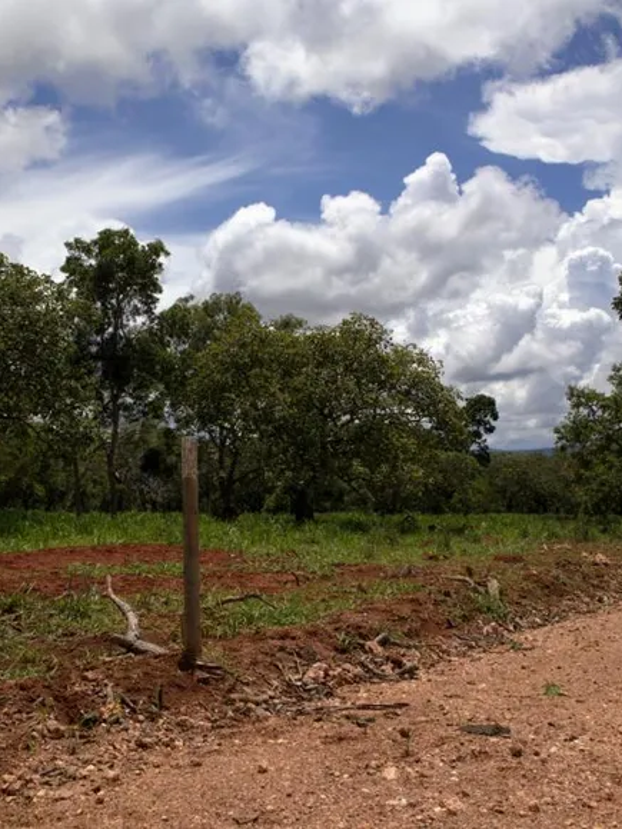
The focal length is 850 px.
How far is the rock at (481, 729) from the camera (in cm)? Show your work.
Edges: (458, 728), (510, 730)
Physical size ≈ 34.7 cm
Size in pixels = √((510 − 458)² + (730 − 728)²) = 52 px
Distance from the camera = focal length × physical size / size in pixels = 850 × 34.7 / 52 = 567.2 cm
